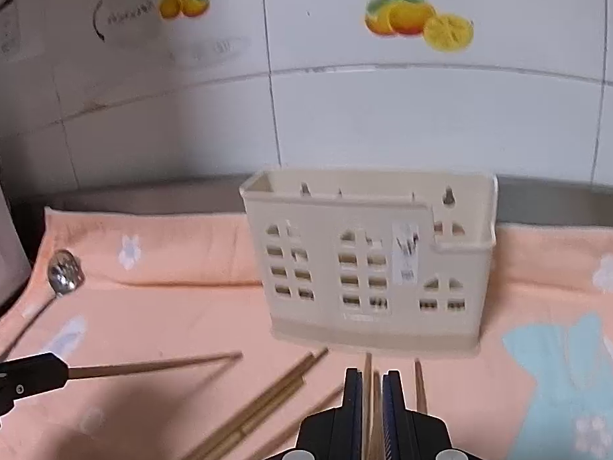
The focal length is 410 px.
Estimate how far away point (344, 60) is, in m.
0.348
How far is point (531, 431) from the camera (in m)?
0.269
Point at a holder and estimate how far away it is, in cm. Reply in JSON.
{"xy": [372, 267], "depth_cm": 30.4}
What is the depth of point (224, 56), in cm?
35.7
